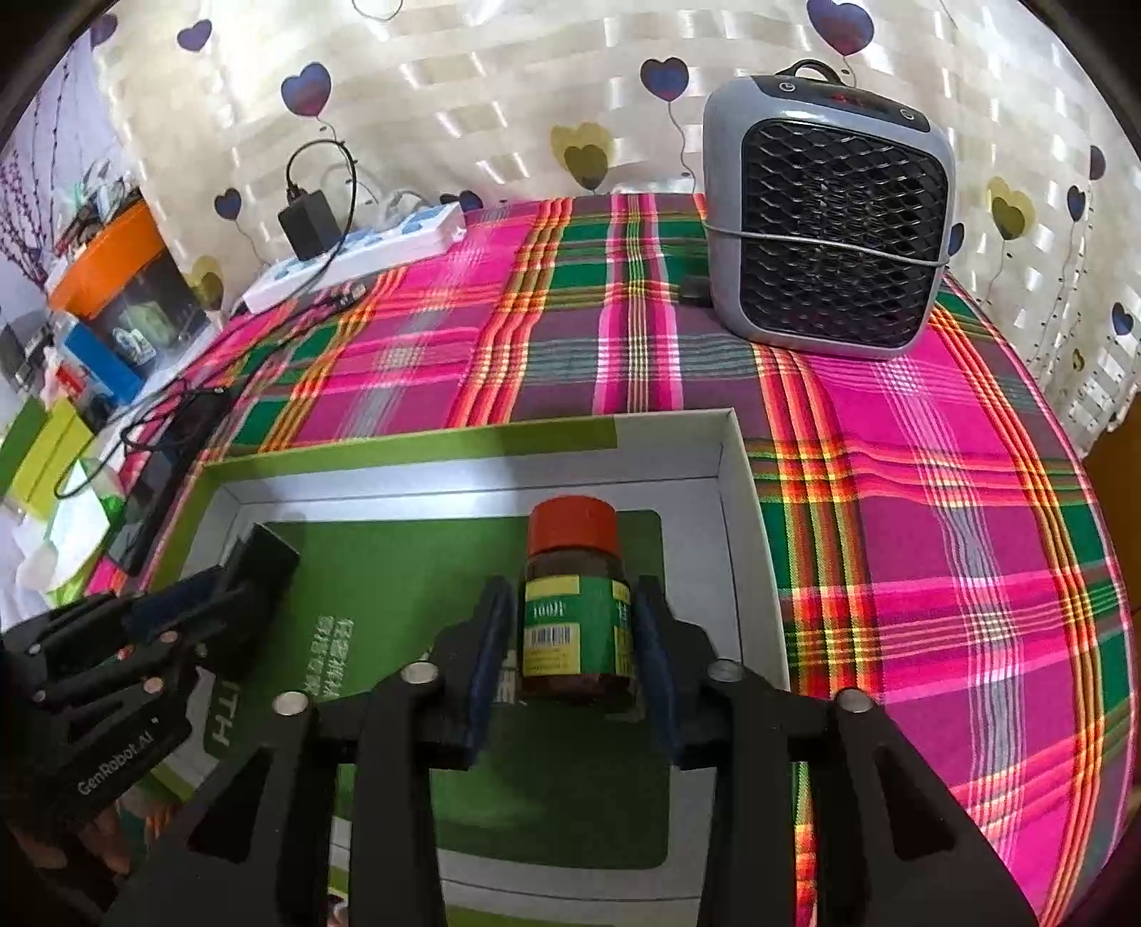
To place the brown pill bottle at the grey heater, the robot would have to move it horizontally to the right in the image.
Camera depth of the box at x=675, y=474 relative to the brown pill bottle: farther.
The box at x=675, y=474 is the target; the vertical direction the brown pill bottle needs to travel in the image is up.
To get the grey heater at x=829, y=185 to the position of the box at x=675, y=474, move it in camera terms 6.3 cm left, 11.1 cm down and 3.3 cm forward.
